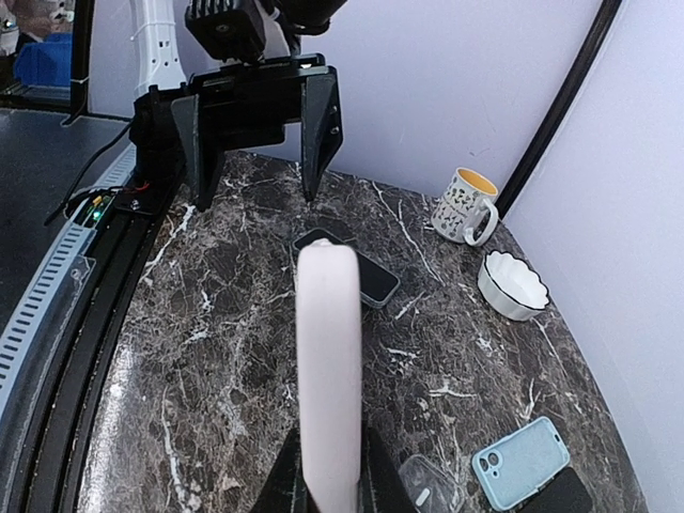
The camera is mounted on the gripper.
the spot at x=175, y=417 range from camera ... 28 centimeters.
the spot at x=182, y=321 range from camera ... 36 centimeters.
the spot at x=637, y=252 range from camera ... 49 centimeters.
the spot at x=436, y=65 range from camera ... 64 centimeters.
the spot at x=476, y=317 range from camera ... 52 centimeters.
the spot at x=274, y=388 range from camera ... 34 centimeters.
